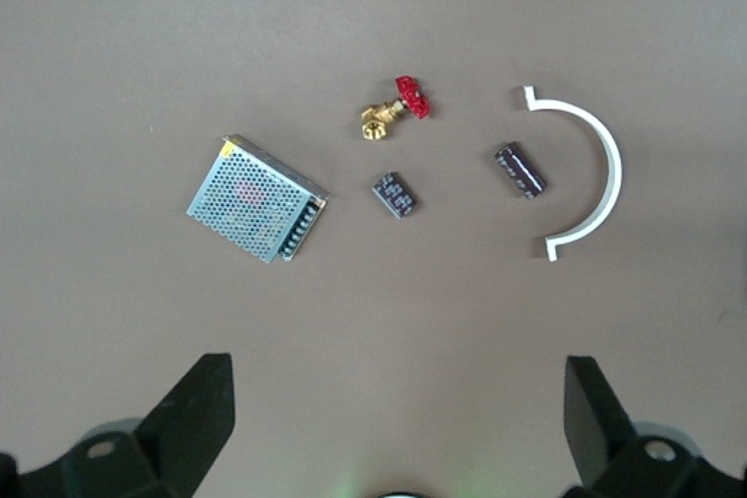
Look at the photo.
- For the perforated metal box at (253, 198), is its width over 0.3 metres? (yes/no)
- No.
